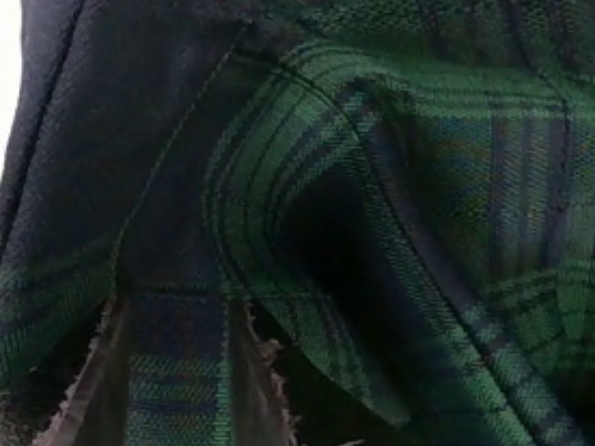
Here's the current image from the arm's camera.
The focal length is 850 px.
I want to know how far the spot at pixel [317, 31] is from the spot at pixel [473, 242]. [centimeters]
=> 5.9
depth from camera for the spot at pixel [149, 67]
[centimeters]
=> 14.7
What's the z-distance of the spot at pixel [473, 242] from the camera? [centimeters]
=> 19.1
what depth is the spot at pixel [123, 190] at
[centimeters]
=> 15.4
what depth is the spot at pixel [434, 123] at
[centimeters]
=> 17.8
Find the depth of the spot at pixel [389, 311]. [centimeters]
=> 18.8
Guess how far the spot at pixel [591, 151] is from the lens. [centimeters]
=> 18.3
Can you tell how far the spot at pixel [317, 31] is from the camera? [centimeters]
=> 16.5
